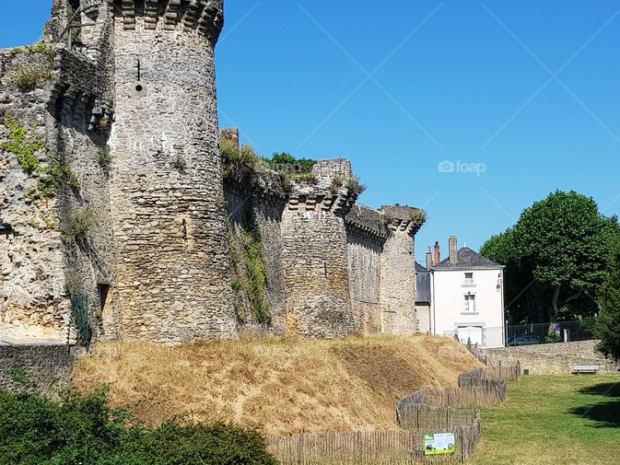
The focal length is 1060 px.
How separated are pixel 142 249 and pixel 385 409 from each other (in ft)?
32.0

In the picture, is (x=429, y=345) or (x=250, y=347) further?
(x=429, y=345)

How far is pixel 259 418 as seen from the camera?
95.0ft

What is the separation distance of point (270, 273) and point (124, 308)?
1436 centimetres

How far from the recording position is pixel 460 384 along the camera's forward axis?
49.9 meters

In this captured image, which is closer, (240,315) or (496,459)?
(496,459)

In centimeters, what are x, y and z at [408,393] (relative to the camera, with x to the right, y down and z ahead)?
(358, 586, 3870)

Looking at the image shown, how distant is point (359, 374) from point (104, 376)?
12.1 metres

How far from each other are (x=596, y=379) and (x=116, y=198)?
4414 centimetres

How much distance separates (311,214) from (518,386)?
18.3 metres

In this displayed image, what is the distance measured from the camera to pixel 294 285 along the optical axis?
46822 millimetres

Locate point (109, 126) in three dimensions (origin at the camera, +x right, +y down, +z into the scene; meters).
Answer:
(-5.95, -3.14, 31.06)

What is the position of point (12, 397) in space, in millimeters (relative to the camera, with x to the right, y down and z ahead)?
(-6412, 3557, 22532)

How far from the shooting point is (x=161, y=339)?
30.6 meters

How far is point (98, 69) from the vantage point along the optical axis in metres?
30.2

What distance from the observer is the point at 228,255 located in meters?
33.1

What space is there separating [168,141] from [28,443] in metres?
14.0

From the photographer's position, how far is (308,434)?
27385 mm

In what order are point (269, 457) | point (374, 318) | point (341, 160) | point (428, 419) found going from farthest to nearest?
point (374, 318) > point (341, 160) > point (428, 419) > point (269, 457)

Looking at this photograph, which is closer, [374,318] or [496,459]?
[496,459]

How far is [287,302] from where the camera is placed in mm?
46408

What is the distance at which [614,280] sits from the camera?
45.1 m

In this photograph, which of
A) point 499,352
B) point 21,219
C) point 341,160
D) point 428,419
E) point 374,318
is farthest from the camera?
point 499,352
